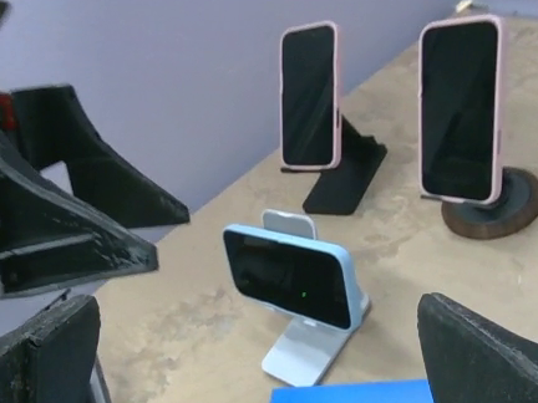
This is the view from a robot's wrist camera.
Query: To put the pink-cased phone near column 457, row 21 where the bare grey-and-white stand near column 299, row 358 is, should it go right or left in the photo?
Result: left
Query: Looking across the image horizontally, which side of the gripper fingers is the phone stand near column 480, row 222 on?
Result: right
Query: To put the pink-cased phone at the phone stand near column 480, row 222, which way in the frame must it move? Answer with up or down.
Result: down
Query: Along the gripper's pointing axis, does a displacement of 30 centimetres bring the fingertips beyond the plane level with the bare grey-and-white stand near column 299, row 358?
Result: Yep
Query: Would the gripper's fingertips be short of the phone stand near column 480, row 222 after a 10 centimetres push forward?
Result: Yep
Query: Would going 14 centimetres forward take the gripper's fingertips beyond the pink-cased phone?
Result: Nope
